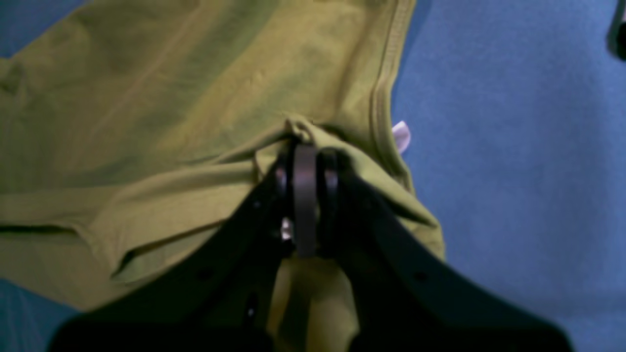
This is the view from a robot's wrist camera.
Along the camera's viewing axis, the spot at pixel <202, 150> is 14.8 centimetres out.
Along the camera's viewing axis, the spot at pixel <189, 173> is 14.5 centimetres out.
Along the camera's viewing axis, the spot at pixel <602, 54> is 12.0 centimetres out.
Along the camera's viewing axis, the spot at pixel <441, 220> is 13.2 centimetres out.
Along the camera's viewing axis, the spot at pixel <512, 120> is 12.8 centimetres out.
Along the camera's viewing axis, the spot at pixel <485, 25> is 13.6 centimetres out.
